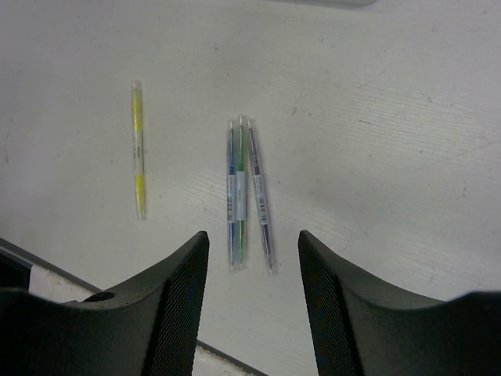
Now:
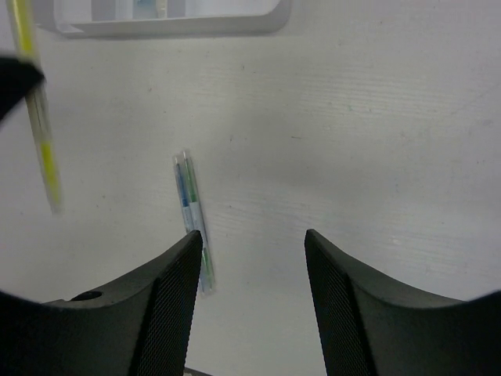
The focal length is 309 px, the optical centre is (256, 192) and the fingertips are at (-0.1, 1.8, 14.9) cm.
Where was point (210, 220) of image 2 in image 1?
[254, 193]
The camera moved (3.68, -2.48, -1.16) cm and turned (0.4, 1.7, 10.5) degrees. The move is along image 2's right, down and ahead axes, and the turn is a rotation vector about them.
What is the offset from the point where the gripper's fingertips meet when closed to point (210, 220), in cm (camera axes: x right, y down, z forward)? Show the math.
In image 1: (254, 193)
Lens distortion: small
Corrected for the turn = (254, 193) rotated by (-0.4, -1.7, -10.5) degrees = (245, 196)
Parallax in x = 245 − 210 = 35 px
Pixels from centre = 245 − 256 = -11 px
Depth = (focal length × move right − pixels from centre × move ahead) / parallax = (309 × 3.68 − (-11) × (-1.16)) / 35 = (1137.12 − 12.76) / 35 = 1124.36 / 35 = 32.1 cm
Right of the camera = (x − centre x) × depth / focal length = (210 − 256) × 32.1 / 309 = -4.8 cm
Down from the camera = (y − centre y) × depth / focal length = (220 − 192) × 32.1 / 309 = 2.9 cm
Offset = (right, down, depth) − fingertips = (-4.8, 2.9, 32.1) − (-0.1, 1.8, 14.9) = (-4.7, 1.1, 17.2) cm
Would the fingertips close on that exact spot? no
